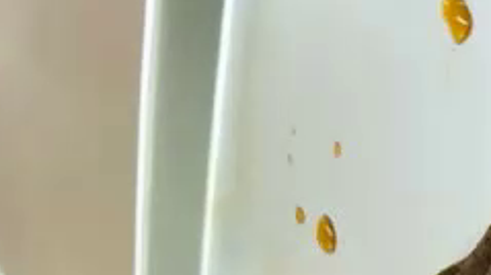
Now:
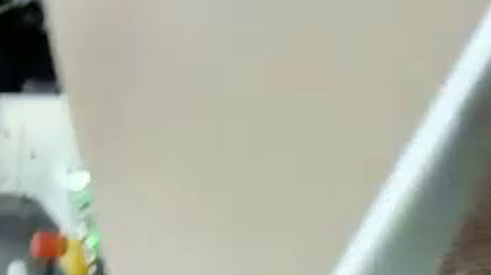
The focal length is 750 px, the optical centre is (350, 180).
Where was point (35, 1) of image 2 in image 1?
out of view
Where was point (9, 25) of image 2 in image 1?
out of view
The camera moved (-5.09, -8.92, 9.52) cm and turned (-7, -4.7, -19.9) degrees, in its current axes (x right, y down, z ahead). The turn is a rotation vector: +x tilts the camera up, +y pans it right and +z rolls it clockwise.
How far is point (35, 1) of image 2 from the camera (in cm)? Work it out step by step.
Match in image 1: out of view, so can't triangulate
Estimated depth ≈ 215.5 cm
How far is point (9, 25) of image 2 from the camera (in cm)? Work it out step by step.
Match in image 1: out of view, so can't triangulate
Estimated depth ≈ 218.8 cm
